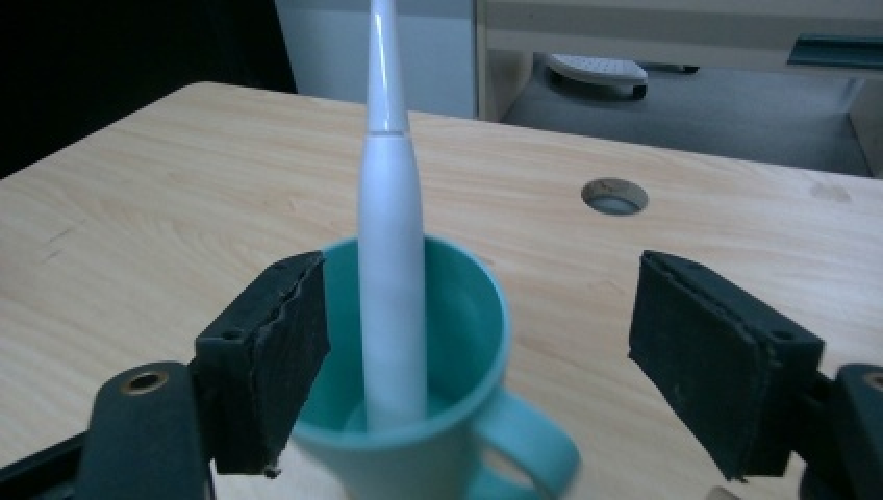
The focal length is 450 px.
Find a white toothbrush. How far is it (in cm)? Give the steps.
Pixel: (390, 259)
Edge pixels: (359, 214), (422, 213)
Span in the image = √((422 - 359)² + (214 - 213)²) = 63 px
Actual span ≈ 2.2 cm
Depth = focal length · actual span / span in the image = 450 · 2.2 / 63 = 15.7 cm
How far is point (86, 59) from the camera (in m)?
1.060
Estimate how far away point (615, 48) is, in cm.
122.6
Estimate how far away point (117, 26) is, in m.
1.104
